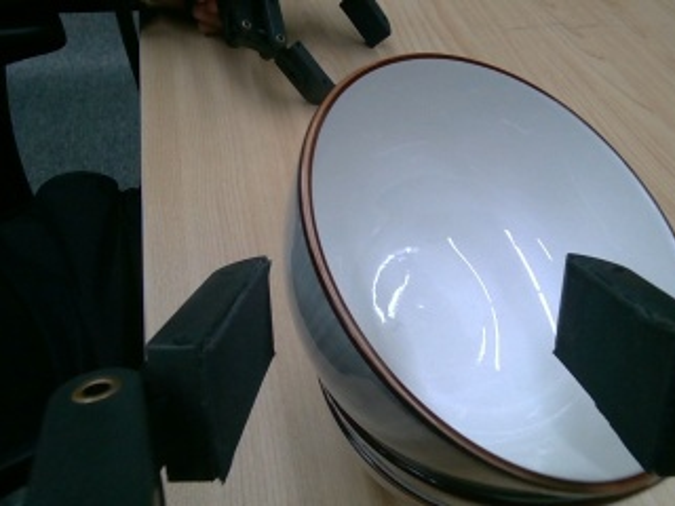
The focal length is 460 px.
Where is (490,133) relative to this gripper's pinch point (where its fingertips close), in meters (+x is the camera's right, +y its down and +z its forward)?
(0.033, -0.047, 0.039)

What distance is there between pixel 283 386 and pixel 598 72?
0.334 metres

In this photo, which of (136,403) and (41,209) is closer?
(136,403)

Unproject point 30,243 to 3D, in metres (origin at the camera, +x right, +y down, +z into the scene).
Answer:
(-0.203, -0.006, 0.322)

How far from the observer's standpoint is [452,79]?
142 millimetres

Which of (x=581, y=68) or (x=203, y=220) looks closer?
(x=203, y=220)

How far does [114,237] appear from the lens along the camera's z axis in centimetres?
32.5

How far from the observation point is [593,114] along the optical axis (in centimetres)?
31.5

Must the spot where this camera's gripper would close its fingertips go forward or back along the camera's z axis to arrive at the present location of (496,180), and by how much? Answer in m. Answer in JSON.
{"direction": "forward", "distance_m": 0.043}

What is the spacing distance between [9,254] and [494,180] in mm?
313

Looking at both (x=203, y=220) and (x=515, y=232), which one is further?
(x=203, y=220)

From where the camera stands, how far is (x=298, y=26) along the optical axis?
0.374 m

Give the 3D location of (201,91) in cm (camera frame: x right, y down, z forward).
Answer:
(-9.3, -11.2, 32.6)

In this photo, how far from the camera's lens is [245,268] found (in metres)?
0.092

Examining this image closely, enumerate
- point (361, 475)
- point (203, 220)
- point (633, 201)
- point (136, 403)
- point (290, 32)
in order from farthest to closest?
point (290, 32) > point (203, 220) > point (361, 475) > point (633, 201) > point (136, 403)

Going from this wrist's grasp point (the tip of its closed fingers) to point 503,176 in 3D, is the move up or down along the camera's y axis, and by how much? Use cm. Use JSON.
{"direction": "up", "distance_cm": 3.3}

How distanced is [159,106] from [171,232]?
0.110m

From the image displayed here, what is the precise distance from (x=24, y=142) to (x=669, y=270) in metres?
1.300

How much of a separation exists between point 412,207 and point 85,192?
0.913 feet

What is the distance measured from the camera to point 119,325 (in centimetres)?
29.4

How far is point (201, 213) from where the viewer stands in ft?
0.871

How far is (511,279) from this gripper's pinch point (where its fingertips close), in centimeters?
5.8

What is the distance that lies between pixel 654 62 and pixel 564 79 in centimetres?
9.1

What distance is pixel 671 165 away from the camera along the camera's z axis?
287 mm

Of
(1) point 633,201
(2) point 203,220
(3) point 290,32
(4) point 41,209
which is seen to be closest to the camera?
(1) point 633,201

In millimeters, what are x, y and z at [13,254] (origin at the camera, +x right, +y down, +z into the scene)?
(-210, 1, 317)

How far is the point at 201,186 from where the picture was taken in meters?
0.277
